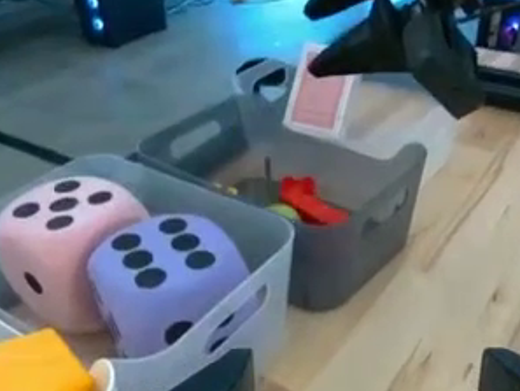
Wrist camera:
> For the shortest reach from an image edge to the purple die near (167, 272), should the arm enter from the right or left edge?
left
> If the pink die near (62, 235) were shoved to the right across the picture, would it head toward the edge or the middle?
the middle
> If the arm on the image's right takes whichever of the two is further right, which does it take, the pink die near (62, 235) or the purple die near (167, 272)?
the purple die
